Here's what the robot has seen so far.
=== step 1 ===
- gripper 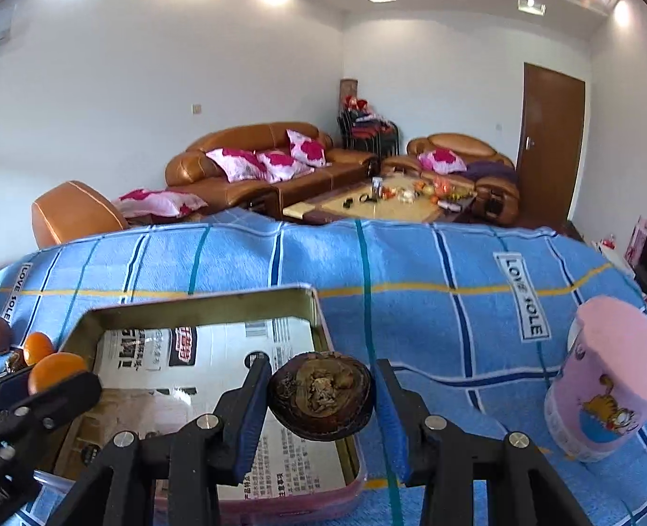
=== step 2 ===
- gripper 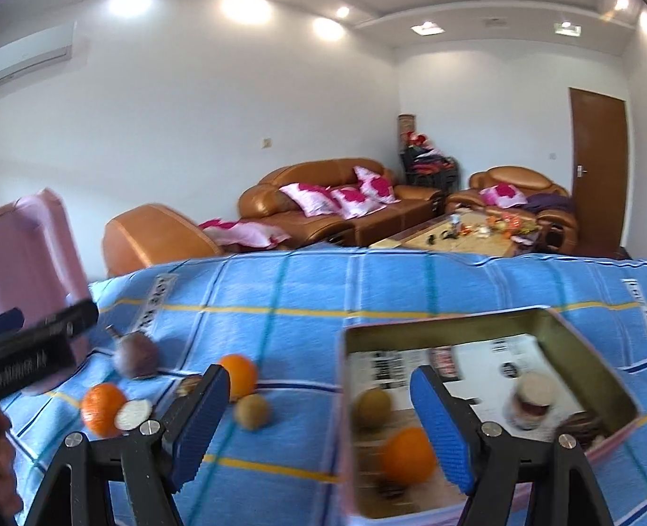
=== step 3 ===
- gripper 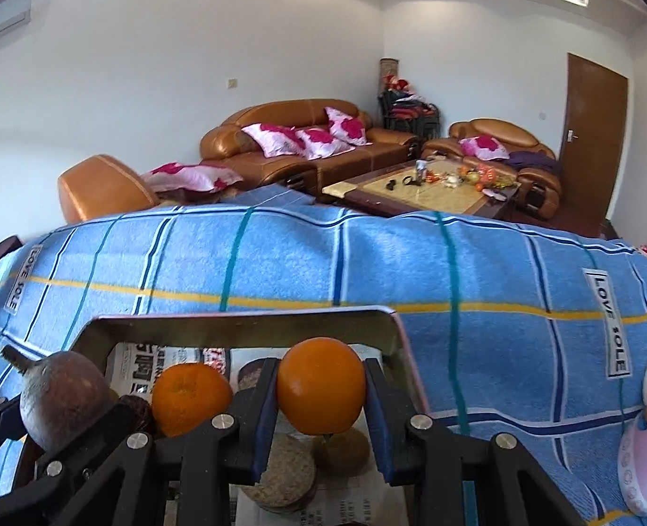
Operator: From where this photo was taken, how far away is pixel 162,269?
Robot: 0.21 meters
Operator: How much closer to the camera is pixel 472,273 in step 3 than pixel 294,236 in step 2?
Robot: 1.70 meters
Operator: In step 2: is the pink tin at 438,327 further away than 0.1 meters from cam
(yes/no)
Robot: Yes
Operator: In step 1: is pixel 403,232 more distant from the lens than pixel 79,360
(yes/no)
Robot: Yes
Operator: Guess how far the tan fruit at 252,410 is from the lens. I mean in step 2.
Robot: 0.18 meters
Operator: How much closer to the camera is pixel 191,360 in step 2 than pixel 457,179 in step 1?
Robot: 2.37 meters
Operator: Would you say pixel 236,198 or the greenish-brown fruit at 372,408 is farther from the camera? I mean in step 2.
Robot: Pixel 236,198
